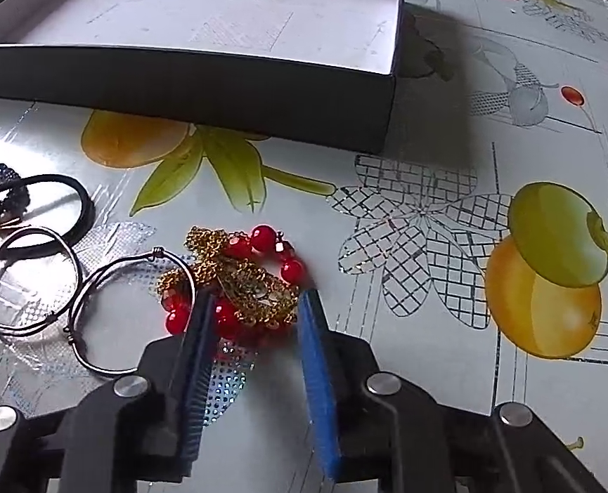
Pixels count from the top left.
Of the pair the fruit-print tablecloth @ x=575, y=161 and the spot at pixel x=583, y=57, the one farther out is the spot at pixel x=583, y=57.
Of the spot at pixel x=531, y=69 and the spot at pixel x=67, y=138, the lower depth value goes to the spot at pixel x=67, y=138.
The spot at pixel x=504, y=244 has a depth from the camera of 16.0 cm.
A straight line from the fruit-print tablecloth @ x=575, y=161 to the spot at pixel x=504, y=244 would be 7.7 cm long.
